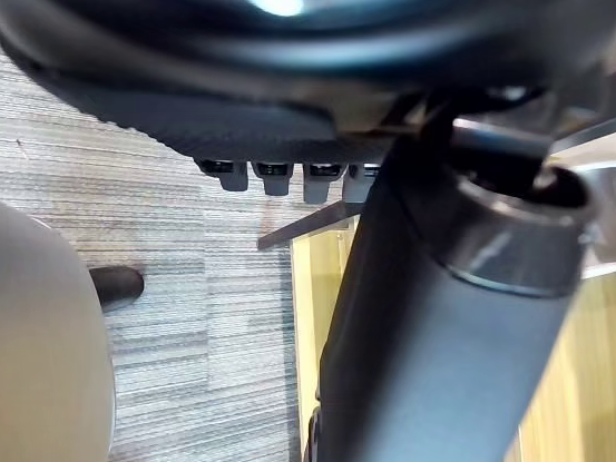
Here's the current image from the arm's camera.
Question: What's the distance to the point at (x=300, y=307) from the camera position? Use centimetres. Digits only.
Answer: 52.8

Question: Given the point at (x=274, y=70) and the point at (x=271, y=236), return the one closer to the camera.
Answer: point at (x=274, y=70)

Question: depth check: the point at (x=188, y=233) beyond the point at (x=509, y=50)? Yes or no?
Answer: Yes

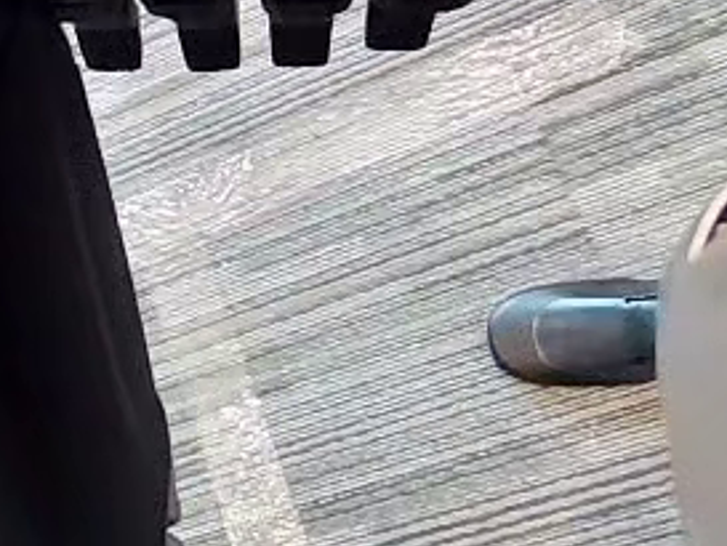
Question: What's the distance to the point at (x=201, y=318) from the camera position? Use centimetres. Digits only.
Answer: 60.0

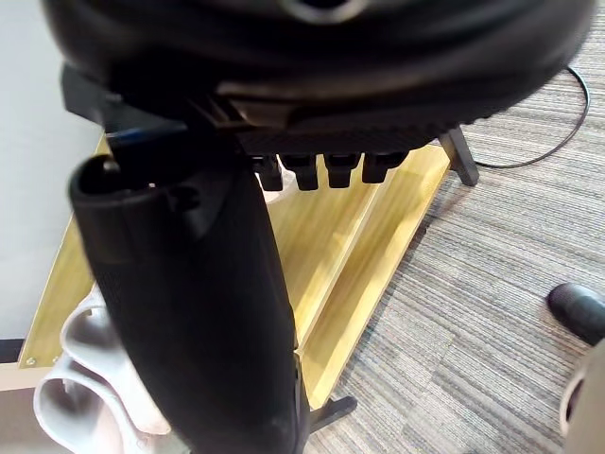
Question: What's the distance to the point at (x=439, y=277) from the camera position? Use centimetres. Digits only.
Answer: 56.3

